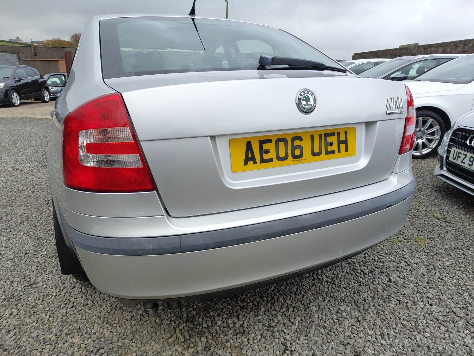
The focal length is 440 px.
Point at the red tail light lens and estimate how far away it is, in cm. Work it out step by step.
Pixel: (102, 149)
Opposite edges: (85, 102), (119, 191)
Apparent size = √((119 - 85)² + (191 - 102)²) = 95 px
True size ≈ 35.2 cm
Depth = focal length × true size / apparent size = 440 × 35.2 / 95 = 163.0 cm
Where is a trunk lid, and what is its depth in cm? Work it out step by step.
Pixel: (252, 110)
Opposite edges: (139, 136), (402, 132)
Apparent size = √((402 - 139)² + (136 - 132)²) = 263 px
True size ≈ 103.3 cm
Depth = focal length × true size / apparent size = 440 × 103.3 / 263 = 172.8 cm
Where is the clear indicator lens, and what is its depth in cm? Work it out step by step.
Pixel: (109, 145)
Opposite edges: (77, 143), (138, 153)
Apparent size = √((138 - 77)² + (153 - 143)²) = 62 px
True size ≈ 22.4 cm
Depth = focal length × true size / apparent size = 440 × 22.4 / 62 = 159.0 cm
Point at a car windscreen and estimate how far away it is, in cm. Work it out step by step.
Pixel: (193, 45)
Opposite edges: (102, 45), (343, 68)
Apparent size = √((343 - 102)² + (68 - 45)²) = 242 px
True size ≈ 123.9 cm
Depth = focal length × true size / apparent size = 440 × 123.9 / 242 = 225.3 cm
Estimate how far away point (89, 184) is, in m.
1.64
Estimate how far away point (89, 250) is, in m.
1.68
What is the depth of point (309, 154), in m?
1.86
